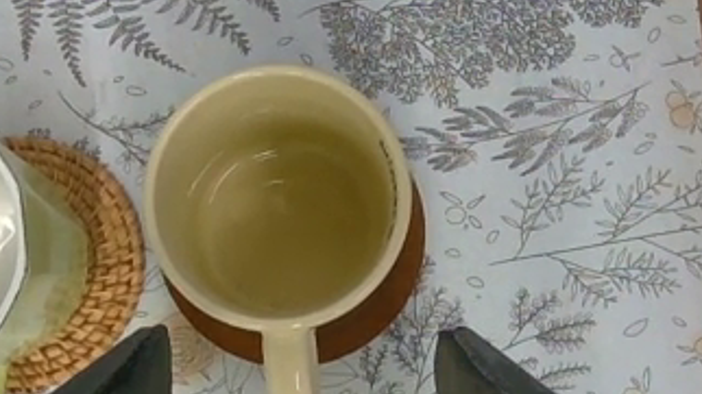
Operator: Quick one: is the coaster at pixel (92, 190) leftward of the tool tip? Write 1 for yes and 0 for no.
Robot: 1
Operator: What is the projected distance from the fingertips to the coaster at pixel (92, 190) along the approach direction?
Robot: Approximately 16.3 centimetres
